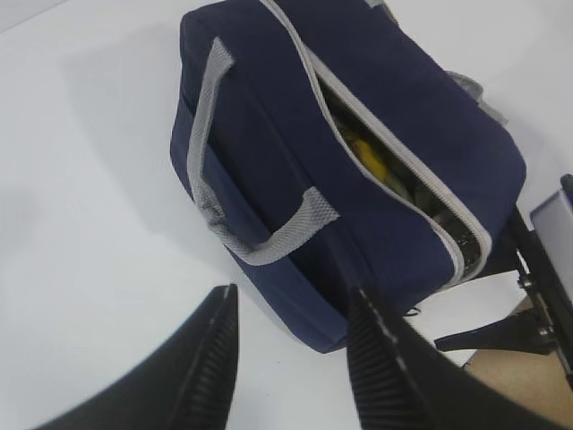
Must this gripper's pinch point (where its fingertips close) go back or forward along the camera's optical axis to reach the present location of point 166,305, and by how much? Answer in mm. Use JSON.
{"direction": "forward", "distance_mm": 276}

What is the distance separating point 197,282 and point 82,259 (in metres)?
0.106

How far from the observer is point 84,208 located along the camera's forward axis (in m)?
0.423

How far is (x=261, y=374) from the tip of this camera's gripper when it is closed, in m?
0.295

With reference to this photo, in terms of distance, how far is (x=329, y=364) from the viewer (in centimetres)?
39.5

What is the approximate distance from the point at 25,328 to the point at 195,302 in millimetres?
143

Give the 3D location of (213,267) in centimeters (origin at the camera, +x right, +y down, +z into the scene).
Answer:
(-6.8, 6.2, 41.1)

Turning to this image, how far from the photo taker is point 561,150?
494mm

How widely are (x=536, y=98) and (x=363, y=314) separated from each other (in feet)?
1.704

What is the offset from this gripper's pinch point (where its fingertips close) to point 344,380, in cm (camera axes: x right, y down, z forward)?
(4.8, 12.3, 27.1)

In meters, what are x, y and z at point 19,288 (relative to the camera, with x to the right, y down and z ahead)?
(-0.235, 0.077, 0.390)

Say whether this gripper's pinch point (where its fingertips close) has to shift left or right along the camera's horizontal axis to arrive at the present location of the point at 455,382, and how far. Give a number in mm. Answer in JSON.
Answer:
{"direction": "right", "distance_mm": 25}

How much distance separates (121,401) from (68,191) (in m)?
0.408

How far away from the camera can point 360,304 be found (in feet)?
0.343

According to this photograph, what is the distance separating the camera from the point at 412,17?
21.65 inches

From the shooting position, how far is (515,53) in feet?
1.775

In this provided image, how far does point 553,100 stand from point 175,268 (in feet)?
1.526

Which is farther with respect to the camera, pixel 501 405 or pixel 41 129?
pixel 41 129

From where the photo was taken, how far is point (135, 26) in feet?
1.676

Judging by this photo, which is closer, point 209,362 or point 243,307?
point 209,362

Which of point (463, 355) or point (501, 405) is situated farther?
point (463, 355)

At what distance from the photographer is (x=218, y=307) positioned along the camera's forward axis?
10.1 cm

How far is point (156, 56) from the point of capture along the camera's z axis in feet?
1.632

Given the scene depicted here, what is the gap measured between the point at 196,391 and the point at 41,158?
1.443 feet

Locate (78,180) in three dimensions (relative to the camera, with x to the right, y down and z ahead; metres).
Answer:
(-0.204, -0.020, 0.434)
